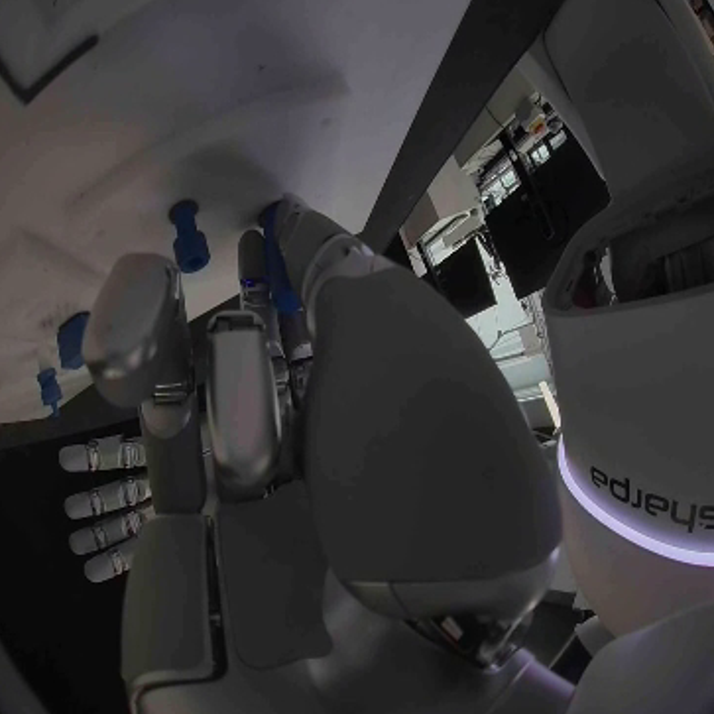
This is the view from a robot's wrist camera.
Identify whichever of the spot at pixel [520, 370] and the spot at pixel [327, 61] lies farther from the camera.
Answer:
the spot at pixel [520, 370]
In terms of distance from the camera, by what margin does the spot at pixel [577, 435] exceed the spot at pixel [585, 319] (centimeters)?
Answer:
3.9 cm
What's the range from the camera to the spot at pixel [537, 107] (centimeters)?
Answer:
55.5 cm
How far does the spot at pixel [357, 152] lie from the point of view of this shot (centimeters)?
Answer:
12.3 cm
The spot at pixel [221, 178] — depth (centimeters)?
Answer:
8.3 cm
